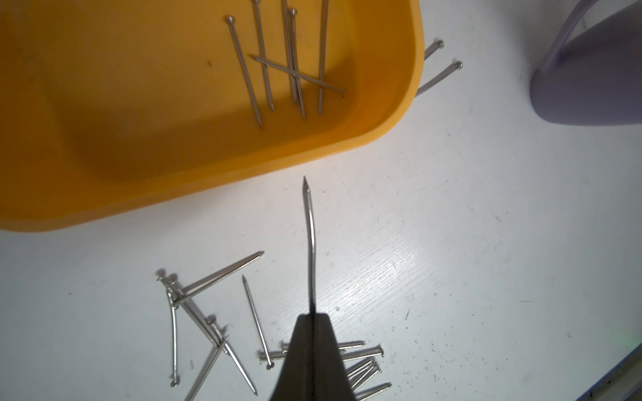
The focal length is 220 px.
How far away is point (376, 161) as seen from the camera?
19.1 centimetres

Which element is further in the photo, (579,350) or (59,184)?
(579,350)

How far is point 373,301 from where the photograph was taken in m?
0.202

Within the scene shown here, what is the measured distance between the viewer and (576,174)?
0.224m

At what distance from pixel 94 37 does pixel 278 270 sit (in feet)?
0.652

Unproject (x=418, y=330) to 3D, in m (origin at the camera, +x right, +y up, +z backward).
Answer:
(0.095, -0.118, -0.211)

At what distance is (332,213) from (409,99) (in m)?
0.100

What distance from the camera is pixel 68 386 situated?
170 millimetres

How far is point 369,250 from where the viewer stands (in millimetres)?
197

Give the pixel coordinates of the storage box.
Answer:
(215, 183)

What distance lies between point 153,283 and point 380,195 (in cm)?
19.2

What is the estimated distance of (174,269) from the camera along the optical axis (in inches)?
6.84

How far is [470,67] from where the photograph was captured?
19.6 centimetres

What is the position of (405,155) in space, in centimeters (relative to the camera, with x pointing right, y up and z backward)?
(7.5, 3.3, -19.5)

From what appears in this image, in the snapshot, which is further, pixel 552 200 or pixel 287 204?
pixel 552 200

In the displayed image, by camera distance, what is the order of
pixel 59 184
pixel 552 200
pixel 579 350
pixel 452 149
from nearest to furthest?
pixel 59 184 → pixel 452 149 → pixel 552 200 → pixel 579 350

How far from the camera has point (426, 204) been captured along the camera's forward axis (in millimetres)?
202

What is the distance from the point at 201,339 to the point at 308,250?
108mm
